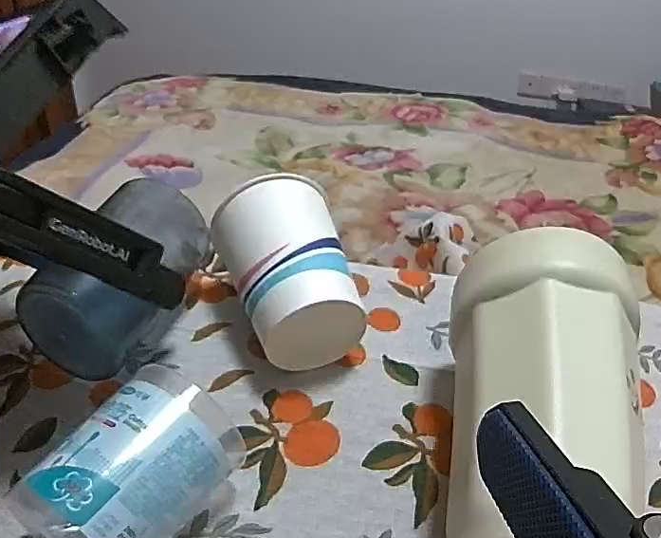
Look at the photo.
Query: Can you tell how far pixel <327, 19> is from the camera (meters)? Roughly is fine. Leave out the unit.
Result: 2.0
Query: How far is pixel <596, 14> from me, looking through this camera (meters)? Roughly is fine. Leave out the unit.
Result: 1.8
Query: Pixel <481, 34> or pixel <324, 95>: which one is farther away from the camera?
Result: pixel <481, 34>
Query: What's the straight distance from pixel <481, 34> over to pixel <327, 19> (meters)? Roughly is fine. Leave out the unit.
Result: 0.6
